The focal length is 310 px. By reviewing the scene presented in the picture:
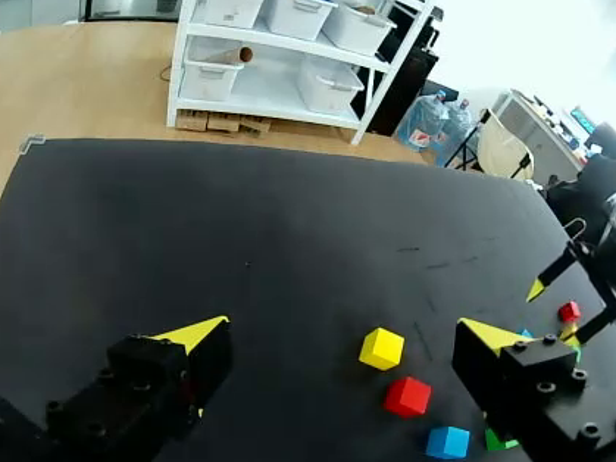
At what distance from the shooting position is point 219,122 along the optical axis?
1479 millimetres

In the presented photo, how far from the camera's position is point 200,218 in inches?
12.87

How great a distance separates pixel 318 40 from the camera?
1288mm

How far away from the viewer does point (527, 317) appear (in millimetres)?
399

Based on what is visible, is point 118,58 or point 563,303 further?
point 118,58

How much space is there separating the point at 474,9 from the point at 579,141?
1488 millimetres

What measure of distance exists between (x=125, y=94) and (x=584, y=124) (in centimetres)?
404.2

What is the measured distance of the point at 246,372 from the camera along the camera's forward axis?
24.7 centimetres

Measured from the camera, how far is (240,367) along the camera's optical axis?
24.8 cm

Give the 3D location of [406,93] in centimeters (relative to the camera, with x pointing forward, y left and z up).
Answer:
(171.8, -60.0, 85.3)

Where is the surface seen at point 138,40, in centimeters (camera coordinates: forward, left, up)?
(184.5, 139.7, 145.4)

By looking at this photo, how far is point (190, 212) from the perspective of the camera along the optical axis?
1.071 ft

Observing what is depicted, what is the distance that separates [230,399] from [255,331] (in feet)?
0.23

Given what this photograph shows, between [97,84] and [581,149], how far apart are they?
3664 millimetres

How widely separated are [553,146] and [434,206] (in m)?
2.79

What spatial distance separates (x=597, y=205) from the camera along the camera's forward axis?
1.24m

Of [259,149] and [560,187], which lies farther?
[560,187]

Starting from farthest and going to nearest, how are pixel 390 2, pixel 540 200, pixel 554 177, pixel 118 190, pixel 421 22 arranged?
pixel 554 177 > pixel 390 2 > pixel 421 22 > pixel 540 200 > pixel 118 190

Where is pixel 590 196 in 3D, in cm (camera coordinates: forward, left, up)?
(126.9, -167.4, 17.5)

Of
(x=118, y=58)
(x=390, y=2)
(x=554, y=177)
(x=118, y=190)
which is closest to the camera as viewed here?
(x=118, y=190)

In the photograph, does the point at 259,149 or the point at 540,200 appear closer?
the point at 259,149

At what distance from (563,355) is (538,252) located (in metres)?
0.65

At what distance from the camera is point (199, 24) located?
1.05m
